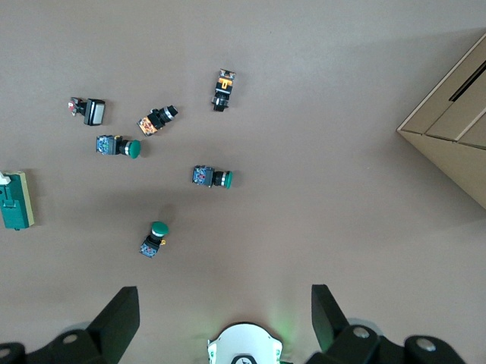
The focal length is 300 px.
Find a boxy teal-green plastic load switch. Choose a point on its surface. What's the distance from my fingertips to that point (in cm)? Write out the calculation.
Where the fingertips would meet: at (225, 290), depth ≈ 16.4 cm
Boxy teal-green plastic load switch: at (16, 208), depth ≈ 61.2 cm
Forward = object depth - fingertip depth = 61.2 - 16.4 = 44.8 cm
Right of the fingertips ≈ -47.0 cm
Down from the fingertips ≈ -0.7 cm
Distance = sqrt(forward^2 + right^2 + down^2) = sqrt(44.8^2 + (-47.0)^2 + (-0.7)^2) = 64.9 cm
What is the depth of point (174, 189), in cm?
63.6
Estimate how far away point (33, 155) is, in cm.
61.3
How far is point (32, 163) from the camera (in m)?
0.618
